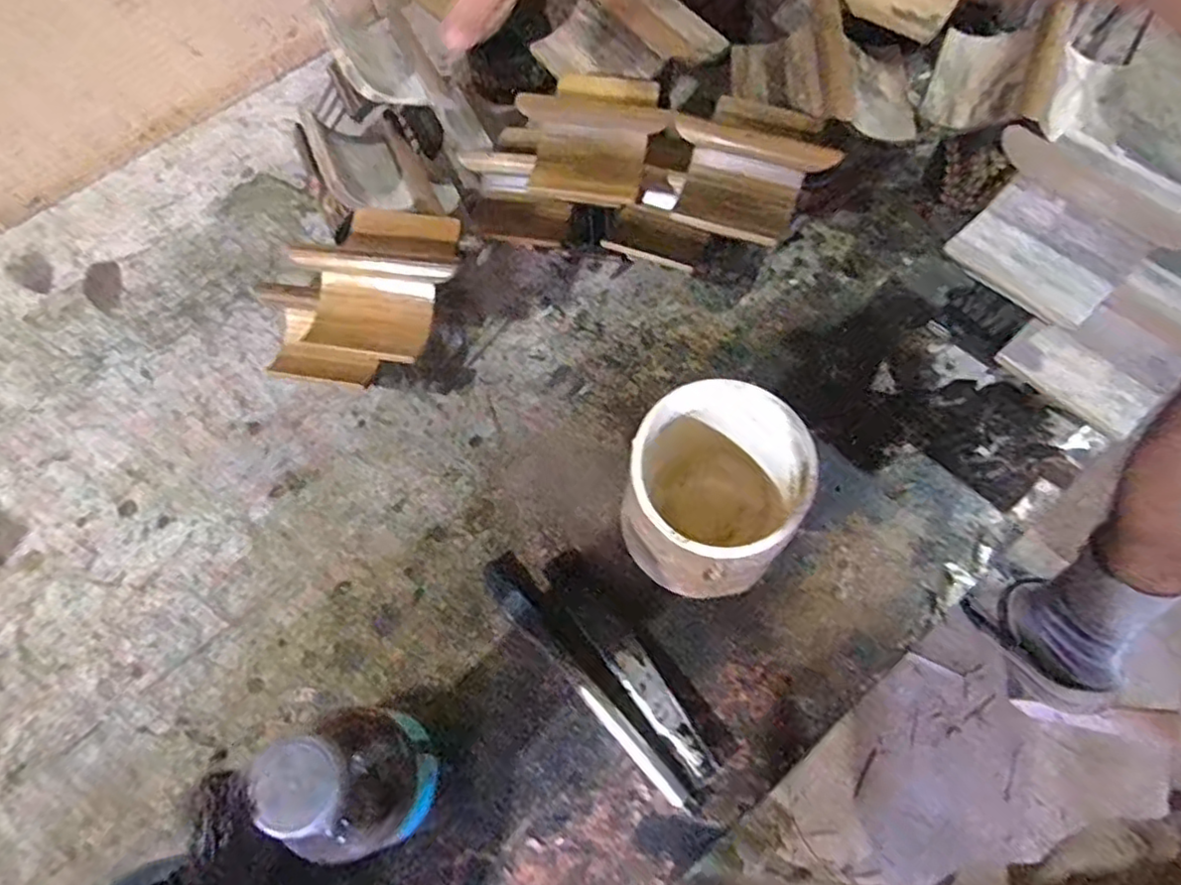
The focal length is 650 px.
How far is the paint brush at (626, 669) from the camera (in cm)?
40.3
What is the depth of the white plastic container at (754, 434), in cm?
38.5
